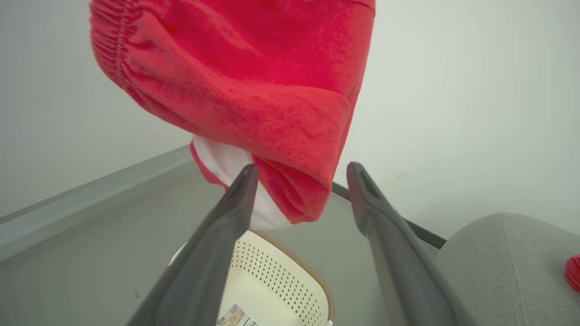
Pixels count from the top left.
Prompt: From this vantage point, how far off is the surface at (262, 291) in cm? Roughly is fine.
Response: 58 centimeters

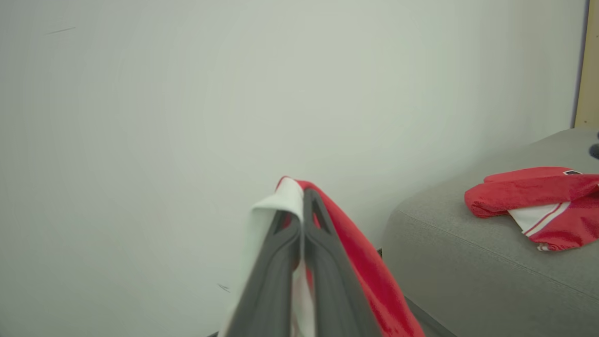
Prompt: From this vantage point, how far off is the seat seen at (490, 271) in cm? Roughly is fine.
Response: 43 centimeters

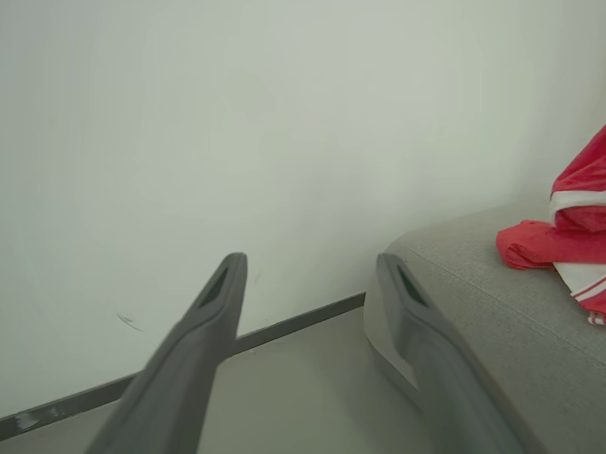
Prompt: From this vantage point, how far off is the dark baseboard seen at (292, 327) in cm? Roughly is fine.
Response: 87 centimeters

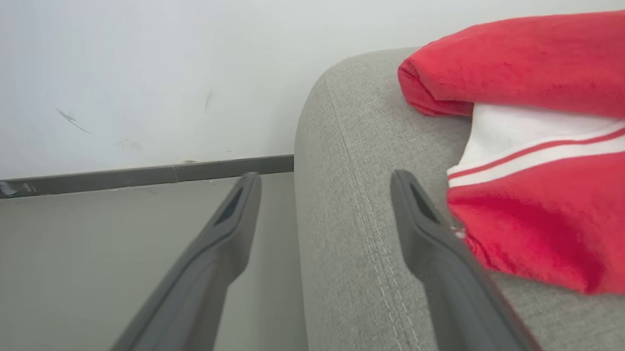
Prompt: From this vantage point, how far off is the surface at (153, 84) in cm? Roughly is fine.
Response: 63 centimeters

